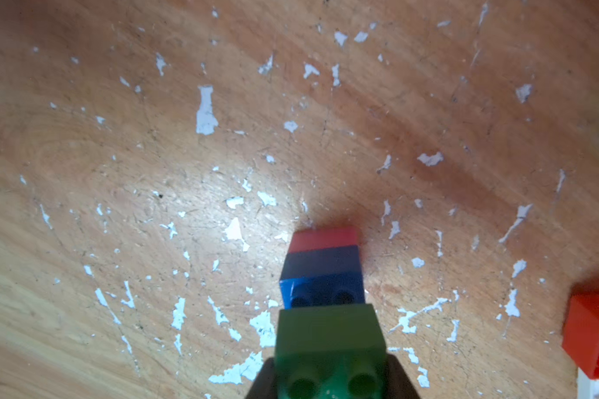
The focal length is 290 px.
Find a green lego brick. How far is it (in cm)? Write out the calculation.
Location: (329, 339)
Edges: (278, 379), (384, 372)
Apparent size = sqrt((384 - 278)^2 + (379 - 372)^2) = 106 px
Physical size ≈ 3.0 cm
Distance = focal length * physical size / apparent size = 290 * 3.0 / 106 = 8.2 cm
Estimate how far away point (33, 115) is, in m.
0.131
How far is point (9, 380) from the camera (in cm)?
18.1
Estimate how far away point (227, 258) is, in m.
0.151
